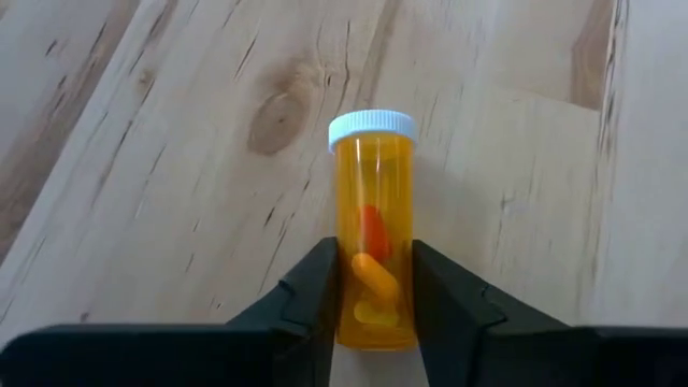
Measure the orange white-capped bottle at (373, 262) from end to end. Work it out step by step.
True span ~ 6.1 cm
Endpoints: (373, 110), (373, 348)
Span in pixels = 348 - 110 = 238 px
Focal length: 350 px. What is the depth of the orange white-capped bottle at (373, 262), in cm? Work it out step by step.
Distance from the camera = focal length * true span / span in pixels = 350 * 6.1 / 238 = 9.0 cm
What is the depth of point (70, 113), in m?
0.116
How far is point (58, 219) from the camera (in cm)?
10.8
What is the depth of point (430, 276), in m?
0.081
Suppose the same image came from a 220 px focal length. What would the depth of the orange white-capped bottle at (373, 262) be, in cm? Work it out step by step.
Distance from the camera = focal length * true span / span in pixels = 220 * 6.1 / 238 = 5.6 cm
